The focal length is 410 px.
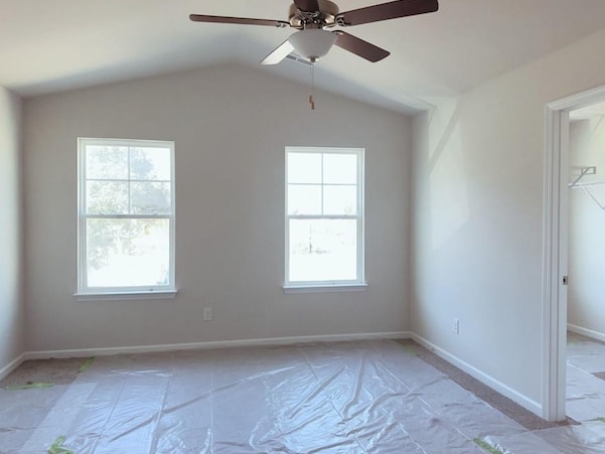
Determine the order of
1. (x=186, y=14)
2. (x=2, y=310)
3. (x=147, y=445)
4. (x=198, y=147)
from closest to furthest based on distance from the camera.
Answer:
(x=147, y=445)
(x=186, y=14)
(x=2, y=310)
(x=198, y=147)

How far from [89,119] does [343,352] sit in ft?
10.9

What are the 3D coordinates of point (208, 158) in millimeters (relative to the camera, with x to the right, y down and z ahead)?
(-944, -691, 4146)

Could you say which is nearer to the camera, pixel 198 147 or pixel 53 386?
pixel 53 386

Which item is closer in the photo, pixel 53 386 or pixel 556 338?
pixel 556 338

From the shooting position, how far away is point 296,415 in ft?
9.28

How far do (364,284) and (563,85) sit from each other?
2638mm

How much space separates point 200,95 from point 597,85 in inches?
129

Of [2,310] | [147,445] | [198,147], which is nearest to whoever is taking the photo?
[147,445]

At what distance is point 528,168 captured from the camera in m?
2.91

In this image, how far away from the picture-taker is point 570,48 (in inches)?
100.0

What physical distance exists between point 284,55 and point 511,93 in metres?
1.79

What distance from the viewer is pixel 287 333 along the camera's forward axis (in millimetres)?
4379

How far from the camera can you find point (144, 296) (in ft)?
13.3

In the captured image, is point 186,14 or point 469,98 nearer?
point 186,14

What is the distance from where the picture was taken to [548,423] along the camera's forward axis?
2732mm

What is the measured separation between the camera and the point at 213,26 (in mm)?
3248

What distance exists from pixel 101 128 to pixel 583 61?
12.7 feet

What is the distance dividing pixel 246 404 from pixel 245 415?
0.52 feet

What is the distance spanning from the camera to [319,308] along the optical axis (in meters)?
4.45

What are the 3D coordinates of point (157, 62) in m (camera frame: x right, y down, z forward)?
(-1.30, -1.48, 3.68)

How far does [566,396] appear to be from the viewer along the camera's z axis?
306 cm

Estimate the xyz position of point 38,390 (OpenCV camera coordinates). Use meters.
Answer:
(-2.04, 1.26, 3.18)
